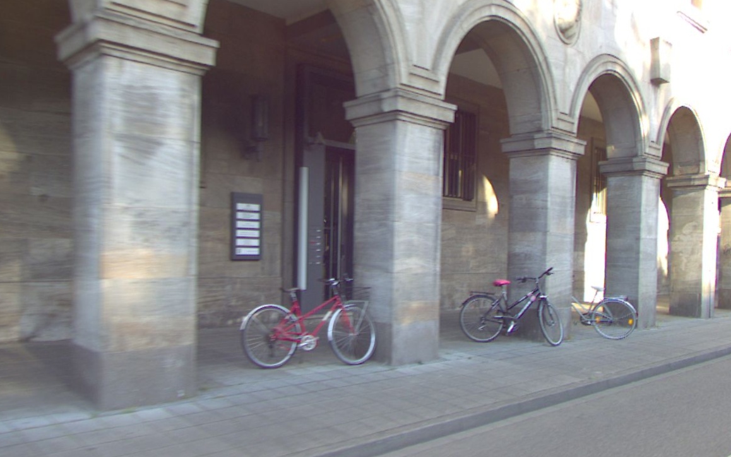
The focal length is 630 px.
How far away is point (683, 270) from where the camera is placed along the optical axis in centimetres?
1581

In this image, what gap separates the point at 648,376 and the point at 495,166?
7.71 metres

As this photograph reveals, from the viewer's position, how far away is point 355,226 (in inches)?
314

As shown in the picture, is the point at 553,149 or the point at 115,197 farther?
the point at 553,149

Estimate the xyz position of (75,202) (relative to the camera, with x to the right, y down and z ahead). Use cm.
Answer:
(-262, -23, 547)

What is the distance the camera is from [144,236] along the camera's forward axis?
5.31 metres

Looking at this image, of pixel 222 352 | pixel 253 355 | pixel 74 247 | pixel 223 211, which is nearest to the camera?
pixel 74 247

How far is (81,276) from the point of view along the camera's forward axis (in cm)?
534

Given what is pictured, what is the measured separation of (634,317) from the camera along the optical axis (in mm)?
10672

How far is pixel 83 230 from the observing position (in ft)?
17.5

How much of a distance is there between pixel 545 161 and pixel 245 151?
4.81m

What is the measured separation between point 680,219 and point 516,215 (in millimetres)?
7284

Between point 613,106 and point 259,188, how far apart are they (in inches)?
290

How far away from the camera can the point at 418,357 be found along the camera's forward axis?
7.93m

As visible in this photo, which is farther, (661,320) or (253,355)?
(661,320)

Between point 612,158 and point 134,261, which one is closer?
point 134,261

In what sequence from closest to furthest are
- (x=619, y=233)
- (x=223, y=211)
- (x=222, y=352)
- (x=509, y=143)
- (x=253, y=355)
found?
(x=253, y=355) < (x=222, y=352) < (x=223, y=211) < (x=509, y=143) < (x=619, y=233)

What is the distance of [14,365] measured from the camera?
6226 millimetres

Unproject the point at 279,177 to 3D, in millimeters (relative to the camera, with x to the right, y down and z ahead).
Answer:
(-1494, -836, 10701)

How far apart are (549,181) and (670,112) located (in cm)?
487

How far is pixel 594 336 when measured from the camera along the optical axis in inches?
425

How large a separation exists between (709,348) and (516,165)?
407 centimetres

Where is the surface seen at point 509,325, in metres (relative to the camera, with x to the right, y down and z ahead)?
(2.21, 1.45, 9.87)
